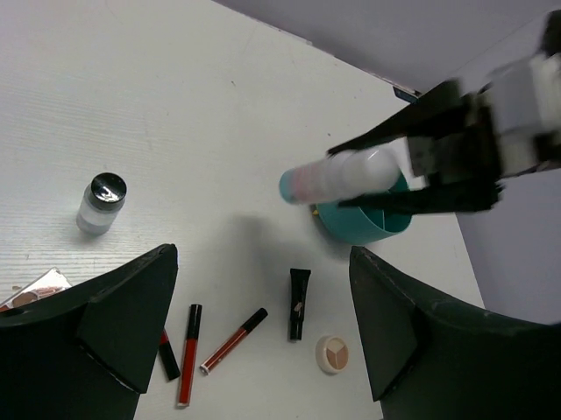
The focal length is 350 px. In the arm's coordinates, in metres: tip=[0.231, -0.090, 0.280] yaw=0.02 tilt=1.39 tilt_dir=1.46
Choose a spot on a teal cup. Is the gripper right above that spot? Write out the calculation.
Teal cup: pixel (353, 225)
Spot straight below the gripper: (117, 326)
Error right in the image ≈ 0.282 m
Error up in the image ≈ 0.158 m
Image right, in the arm's axes = (cos(yaw), sin(yaw)) = (cos(0.02), sin(0.02)) = (1.000, 0.020)
Image up, in the arm's axes = (-sin(yaw), cos(yaw)) = (-0.020, 1.000)
Move = error right × image right + error up × image up = 0.282 × (1.000, 0.020) + 0.158 × (-0.020, 1.000) = (0.279, 0.164) m
Target = tip + move = (0.231, -0.090) + (0.279, 0.164) = (0.510, 0.074) m
Distance to move = √(0.279² + 0.164²) = 0.324 m
Lined up (within 0.02 m)? 0.324 ≥ 0.02, so no
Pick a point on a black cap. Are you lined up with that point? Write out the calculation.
Black cap: pixel (259, 315)
Spot straight below the gripper: (117, 326)
Error right in the image ≈ 0.163 m
Error up in the image ≈ 0.026 m
Image right, in the arm's axes = (cos(yaw), sin(yaw)) = (cos(0.02), sin(0.02)) = (1.000, 0.020)
Image up, in the arm's axes = (-sin(yaw), cos(yaw)) = (-0.020, 1.000)
Move = error right × image right + error up × image up = 0.163 × (1.000, 0.020) + 0.026 × (-0.020, 1.000) = (0.162, 0.029) m
Target = tip + move = (0.231, -0.090) + (0.162, 0.029) = (0.393, -0.061) m
Distance to move = √(0.162² + 0.029²) = 0.165 m
Lined up (within 0.02 m)? 0.165 ≥ 0.02, so no
